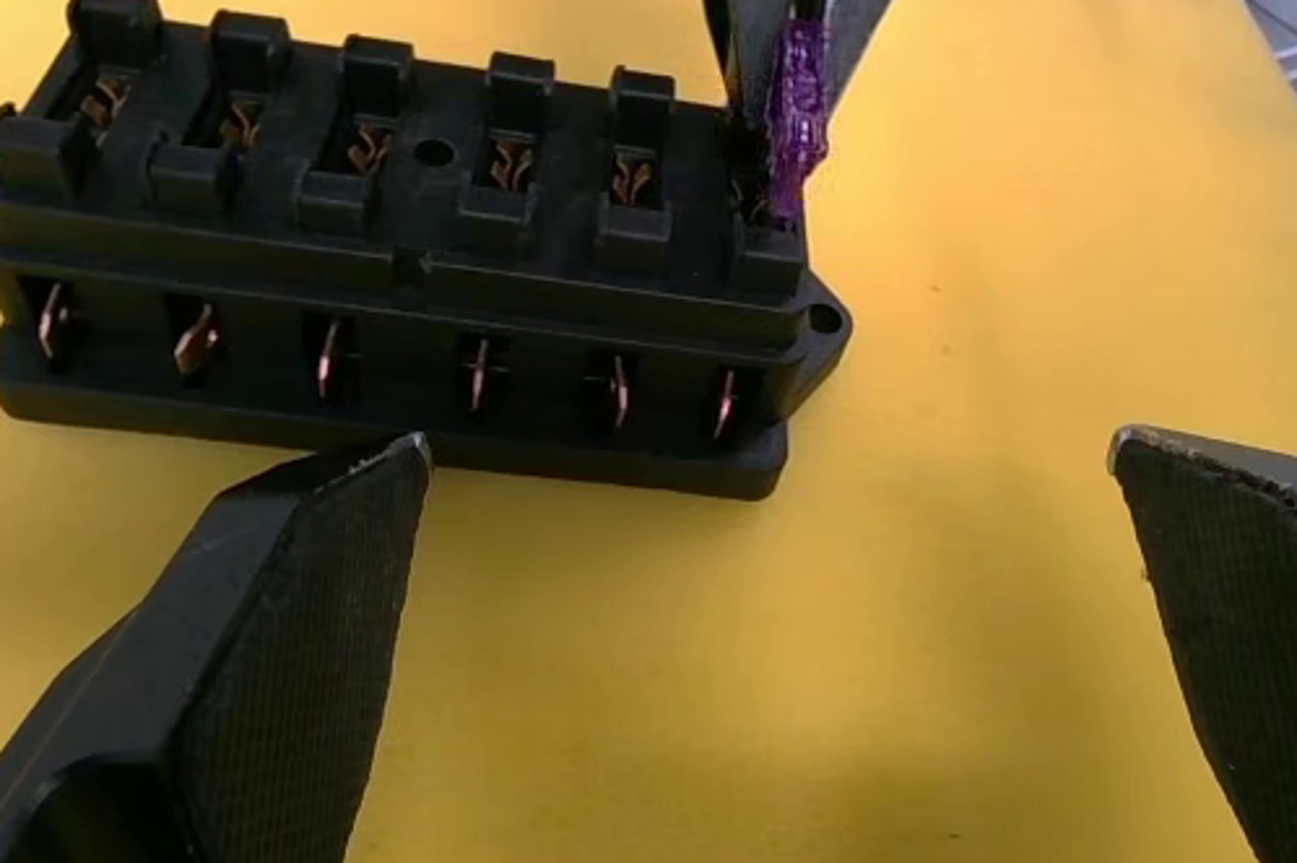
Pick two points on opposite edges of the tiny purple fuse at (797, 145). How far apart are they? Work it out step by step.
Actual size ~ 2.1 cm
Endpoints: (797, 22), (797, 222)
Size in pixels = 222 - 22 = 200 px
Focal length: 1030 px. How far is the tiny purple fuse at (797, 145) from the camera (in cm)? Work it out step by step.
Distance from the camera = focal length * actual size / size in pixels = 1030 * 2.1 / 200 = 10.8 cm
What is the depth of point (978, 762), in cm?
10.7
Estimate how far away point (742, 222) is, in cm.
11.2
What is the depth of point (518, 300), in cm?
11.1
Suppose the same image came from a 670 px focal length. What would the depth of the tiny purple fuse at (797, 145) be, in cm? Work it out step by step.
Distance from the camera = focal length * actual size / size in pixels = 670 * 2.1 / 200 = 7.0 cm
